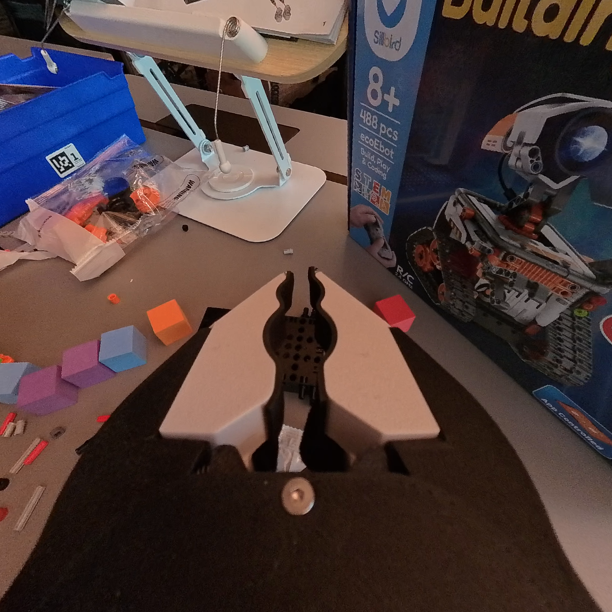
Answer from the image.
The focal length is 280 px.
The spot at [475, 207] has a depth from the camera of 17.0 cm.
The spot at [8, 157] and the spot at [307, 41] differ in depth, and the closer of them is the spot at [307, 41].
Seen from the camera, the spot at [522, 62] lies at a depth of 11.7 cm.
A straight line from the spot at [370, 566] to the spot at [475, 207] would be 18.4 cm long.
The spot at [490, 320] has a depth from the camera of 20.9 cm.
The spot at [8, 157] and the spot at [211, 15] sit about 30.8 cm from each other.
